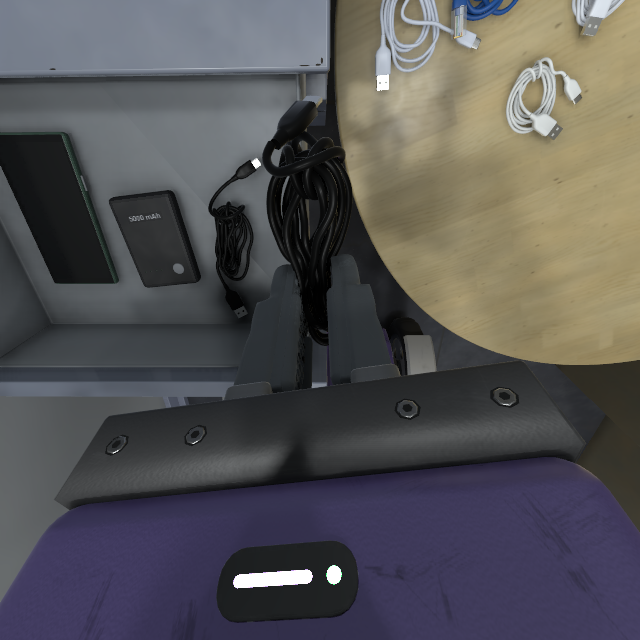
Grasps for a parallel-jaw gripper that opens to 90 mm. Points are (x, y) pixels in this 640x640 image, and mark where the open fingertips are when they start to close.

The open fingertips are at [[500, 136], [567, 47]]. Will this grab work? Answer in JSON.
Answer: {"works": true}

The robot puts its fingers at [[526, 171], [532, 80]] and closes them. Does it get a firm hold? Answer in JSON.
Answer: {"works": false, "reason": "finger_hits_object"}

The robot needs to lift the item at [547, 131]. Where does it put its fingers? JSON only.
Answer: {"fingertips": [[533, 146], [538, 48]]}

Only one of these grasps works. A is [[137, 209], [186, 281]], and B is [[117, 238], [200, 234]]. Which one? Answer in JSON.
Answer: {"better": "B", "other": "too_narrow"}

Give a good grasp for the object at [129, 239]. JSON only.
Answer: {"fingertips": [[121, 244], [200, 235]]}

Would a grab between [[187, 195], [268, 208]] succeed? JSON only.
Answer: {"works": true}

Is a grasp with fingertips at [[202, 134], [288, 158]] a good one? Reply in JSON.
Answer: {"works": false, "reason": "slips"}

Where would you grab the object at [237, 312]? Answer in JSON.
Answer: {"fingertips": [[194, 217], [270, 264]]}

